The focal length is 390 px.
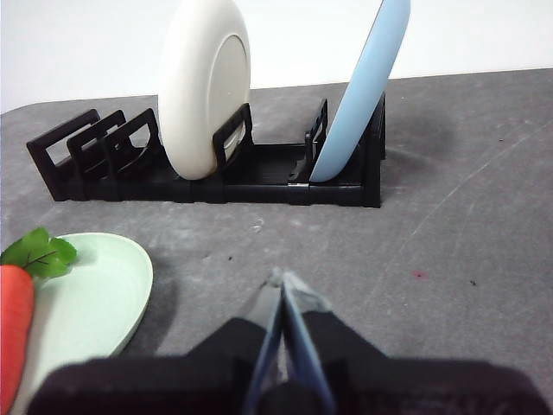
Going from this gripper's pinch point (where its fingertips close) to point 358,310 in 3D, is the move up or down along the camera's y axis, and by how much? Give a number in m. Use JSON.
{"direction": "down", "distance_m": 0.049}

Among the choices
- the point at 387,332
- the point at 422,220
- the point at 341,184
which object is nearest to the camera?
the point at 387,332

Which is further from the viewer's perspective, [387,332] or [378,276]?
[378,276]

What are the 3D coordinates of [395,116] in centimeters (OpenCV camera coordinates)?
(16.3, -13.1, 57.0)

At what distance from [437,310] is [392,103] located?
421 mm

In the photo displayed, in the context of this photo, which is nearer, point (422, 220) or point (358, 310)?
point (358, 310)

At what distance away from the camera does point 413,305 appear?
0.28 m

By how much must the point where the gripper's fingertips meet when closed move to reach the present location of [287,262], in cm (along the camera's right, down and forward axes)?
(0.3, 2.2, 19.9)

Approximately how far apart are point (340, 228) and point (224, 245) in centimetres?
11.0

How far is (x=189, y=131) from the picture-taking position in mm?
363

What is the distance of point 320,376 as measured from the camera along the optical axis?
0.07 metres

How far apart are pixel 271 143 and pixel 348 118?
260mm

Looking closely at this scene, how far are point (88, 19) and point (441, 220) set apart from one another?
2.616 ft

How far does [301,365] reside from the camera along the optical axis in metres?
0.09

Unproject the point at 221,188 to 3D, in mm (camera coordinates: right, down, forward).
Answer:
(-67, -20, 422)

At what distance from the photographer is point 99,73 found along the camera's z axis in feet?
2.82

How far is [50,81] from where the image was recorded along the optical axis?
89.5cm

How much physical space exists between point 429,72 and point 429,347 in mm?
580

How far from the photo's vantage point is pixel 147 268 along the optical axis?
0.31 metres

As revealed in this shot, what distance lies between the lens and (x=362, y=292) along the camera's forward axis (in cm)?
29.2

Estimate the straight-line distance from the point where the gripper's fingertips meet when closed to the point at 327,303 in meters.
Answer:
0.16

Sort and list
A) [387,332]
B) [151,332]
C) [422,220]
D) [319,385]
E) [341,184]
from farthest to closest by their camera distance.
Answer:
1. [341,184]
2. [422,220]
3. [151,332]
4. [387,332]
5. [319,385]

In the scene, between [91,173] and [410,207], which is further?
[91,173]

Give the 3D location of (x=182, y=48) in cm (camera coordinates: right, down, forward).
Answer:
(-8.2, -12.9, 32.0)

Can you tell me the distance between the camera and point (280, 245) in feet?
1.16

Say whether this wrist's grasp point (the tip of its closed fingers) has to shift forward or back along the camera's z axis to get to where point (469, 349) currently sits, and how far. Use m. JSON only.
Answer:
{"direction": "forward", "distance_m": 0.107}

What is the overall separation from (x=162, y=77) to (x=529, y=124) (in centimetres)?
43.7
